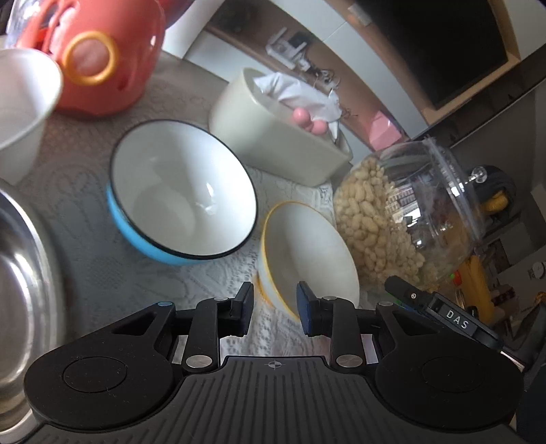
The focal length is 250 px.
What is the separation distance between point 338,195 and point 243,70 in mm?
256

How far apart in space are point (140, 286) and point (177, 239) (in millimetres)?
66

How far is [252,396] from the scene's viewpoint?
48 mm

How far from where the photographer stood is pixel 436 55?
3.969 feet

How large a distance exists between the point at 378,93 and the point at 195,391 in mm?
1874

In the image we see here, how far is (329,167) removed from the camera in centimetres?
40.9

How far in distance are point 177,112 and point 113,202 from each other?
0.233m

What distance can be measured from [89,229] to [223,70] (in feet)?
4.726

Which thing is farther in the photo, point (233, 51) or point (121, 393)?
point (233, 51)

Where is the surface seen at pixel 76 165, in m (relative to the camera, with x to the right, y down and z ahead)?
(-0.206, -0.062, 0.202)

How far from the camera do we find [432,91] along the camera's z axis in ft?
4.852

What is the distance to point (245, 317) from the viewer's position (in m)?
0.102

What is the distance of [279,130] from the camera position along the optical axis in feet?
1.030

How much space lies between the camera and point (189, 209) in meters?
0.278

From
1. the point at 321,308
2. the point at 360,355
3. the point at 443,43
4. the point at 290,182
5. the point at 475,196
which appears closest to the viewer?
the point at 360,355

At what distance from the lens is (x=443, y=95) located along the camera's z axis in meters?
1.486

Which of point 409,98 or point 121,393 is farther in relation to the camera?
point 409,98

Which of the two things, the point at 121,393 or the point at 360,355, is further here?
the point at 360,355

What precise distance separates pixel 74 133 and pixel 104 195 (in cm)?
9.3

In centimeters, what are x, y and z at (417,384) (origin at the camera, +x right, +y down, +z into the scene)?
(3.5, 3.9, 4.6)

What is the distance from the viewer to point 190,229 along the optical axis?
0.268 metres

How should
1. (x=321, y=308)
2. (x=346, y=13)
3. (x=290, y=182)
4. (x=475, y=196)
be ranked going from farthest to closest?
(x=346, y=13) → (x=290, y=182) → (x=475, y=196) → (x=321, y=308)

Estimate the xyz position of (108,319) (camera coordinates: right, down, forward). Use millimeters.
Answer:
(-140, 79, 172)
